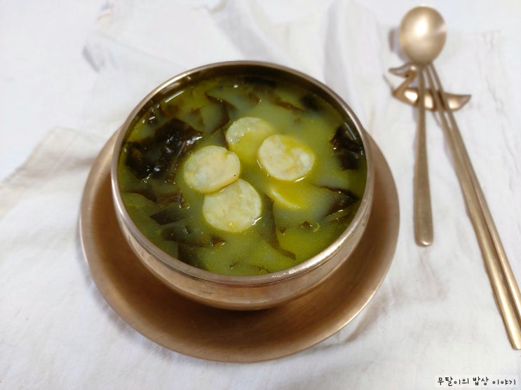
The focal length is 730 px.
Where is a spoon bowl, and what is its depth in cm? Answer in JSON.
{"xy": [422, 34], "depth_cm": 54.6}
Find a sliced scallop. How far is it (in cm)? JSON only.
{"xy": [233, 207], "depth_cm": 41.1}
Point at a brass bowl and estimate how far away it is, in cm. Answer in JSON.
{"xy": [256, 283], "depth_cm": 37.0}
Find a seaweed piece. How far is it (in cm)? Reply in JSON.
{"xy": [161, 149], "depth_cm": 42.8}
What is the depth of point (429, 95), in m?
0.529
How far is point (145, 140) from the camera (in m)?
0.430
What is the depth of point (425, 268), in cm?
45.2
